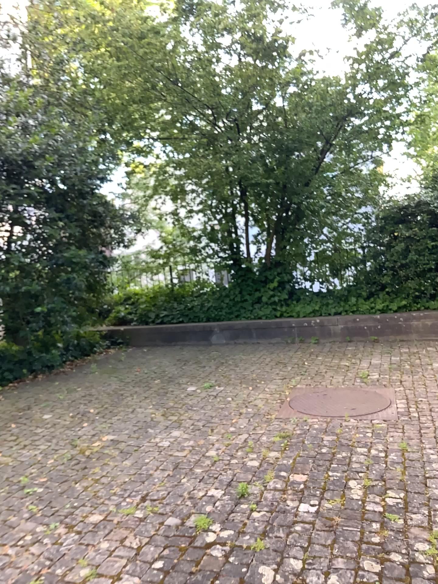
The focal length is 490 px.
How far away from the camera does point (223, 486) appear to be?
2736 mm

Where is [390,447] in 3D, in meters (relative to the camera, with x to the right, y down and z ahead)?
(1.08, 1.01, 3.08)

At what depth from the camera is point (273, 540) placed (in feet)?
7.13

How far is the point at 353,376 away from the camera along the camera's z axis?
192 inches

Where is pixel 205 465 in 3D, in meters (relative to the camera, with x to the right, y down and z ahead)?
(-0.08, 1.11, 3.04)

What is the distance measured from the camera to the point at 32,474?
3043mm

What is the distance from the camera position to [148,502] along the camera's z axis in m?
2.61

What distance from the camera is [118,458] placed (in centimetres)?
323

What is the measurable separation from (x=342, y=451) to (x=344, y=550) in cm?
102

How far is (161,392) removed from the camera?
4855 millimetres

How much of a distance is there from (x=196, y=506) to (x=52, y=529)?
2.33 feet

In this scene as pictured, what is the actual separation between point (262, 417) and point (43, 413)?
1954mm

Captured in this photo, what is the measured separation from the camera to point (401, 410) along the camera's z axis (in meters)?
3.72

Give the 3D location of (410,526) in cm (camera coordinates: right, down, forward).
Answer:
(88, 110, 223)

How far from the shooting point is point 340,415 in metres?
3.76
